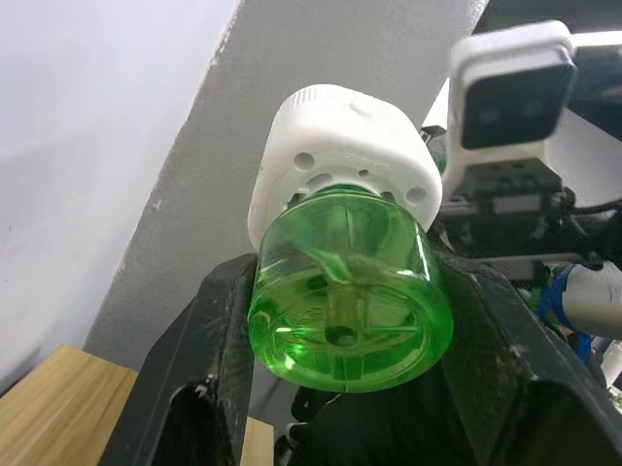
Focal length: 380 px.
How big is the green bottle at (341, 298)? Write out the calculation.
True size ≈ 4.6 cm
Opposite edges: (309, 197), (371, 391)
Size in the image = √((371 - 309)² + (391 - 197)²) = 204 px
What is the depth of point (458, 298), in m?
0.078
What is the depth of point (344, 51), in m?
0.591
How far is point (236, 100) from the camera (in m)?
0.591
